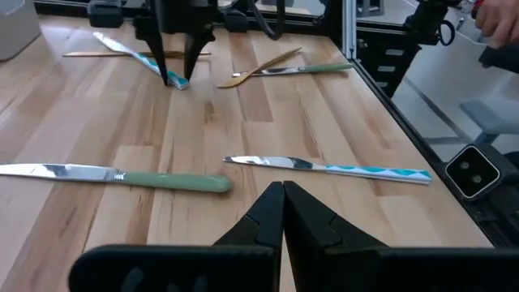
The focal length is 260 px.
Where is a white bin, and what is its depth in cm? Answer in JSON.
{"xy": [20, 31], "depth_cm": 37.5}
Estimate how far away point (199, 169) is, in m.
0.268
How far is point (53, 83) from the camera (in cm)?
33.7
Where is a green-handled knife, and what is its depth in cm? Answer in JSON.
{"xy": [215, 183], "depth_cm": 24.4}
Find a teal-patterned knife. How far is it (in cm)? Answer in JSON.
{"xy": [401, 174], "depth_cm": 29.0}
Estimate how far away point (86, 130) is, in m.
0.285
